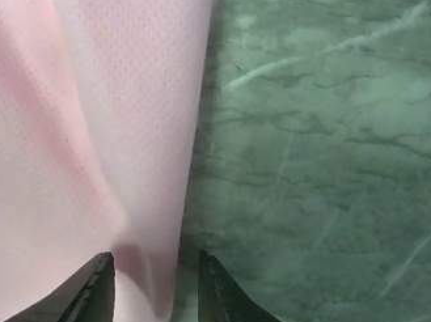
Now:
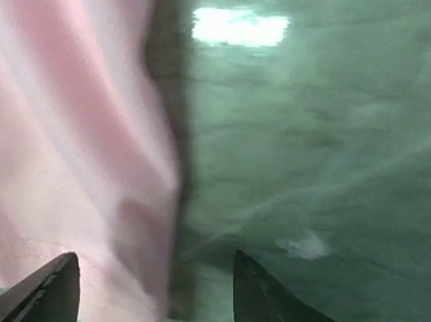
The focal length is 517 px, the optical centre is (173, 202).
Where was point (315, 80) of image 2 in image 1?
[299, 284]
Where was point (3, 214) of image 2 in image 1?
out of view
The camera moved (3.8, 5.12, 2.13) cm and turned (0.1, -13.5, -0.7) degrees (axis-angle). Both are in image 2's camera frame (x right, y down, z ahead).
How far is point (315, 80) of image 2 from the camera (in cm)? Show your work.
Same point in image 1: (299, 284)
Lens distortion: small
Corrected for the turn = (299, 284) rotated by (-0.1, 13.5, 0.7) degrees = (438, 295)
Shift in y = 295 - 80 = 215 px
Pixels from centre = 295 - 202 = 93 px
Depth = (focal length × move down - pixels from centre × move ahead) / shift = (517 × 5.12 - 93 × 2.13) / 215 = (2647.04 - 198.09) / 215 = 2448.95 / 215 = 11.4 cm
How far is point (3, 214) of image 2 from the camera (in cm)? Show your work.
Same point in image 1: out of view, so can't triangulate
Depth by eye ≈ 17.6 cm
